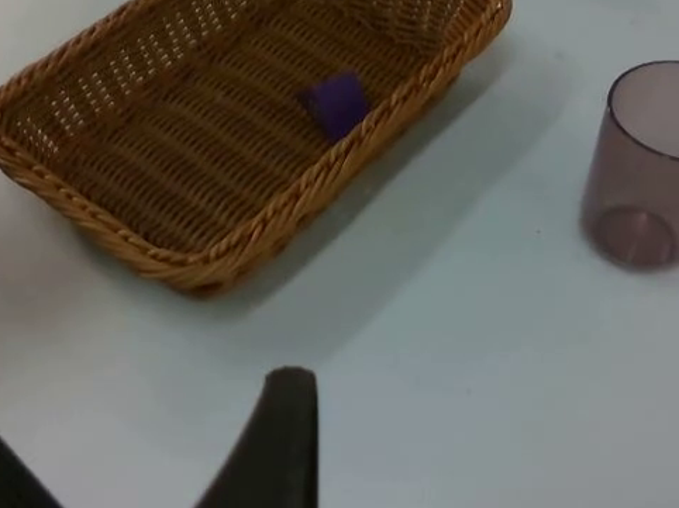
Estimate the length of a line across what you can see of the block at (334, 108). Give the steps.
True size ≈ 3.4 cm
Edges: (314, 119), (364, 92)
Size in pixels = √((364 - 314)² + (119 - 92)²) = 57 px
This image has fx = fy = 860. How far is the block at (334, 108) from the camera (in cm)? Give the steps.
Distance from the camera = focal length × true size / size in pixels = 860 × 3.4 / 57 = 51.3 cm
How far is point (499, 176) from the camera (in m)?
0.517
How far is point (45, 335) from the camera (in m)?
0.460
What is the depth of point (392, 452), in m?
0.407
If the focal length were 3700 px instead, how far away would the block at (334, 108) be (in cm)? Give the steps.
Distance from the camera = focal length × true size / size in pixels = 3700 × 3.4 / 57 = 220.7 cm
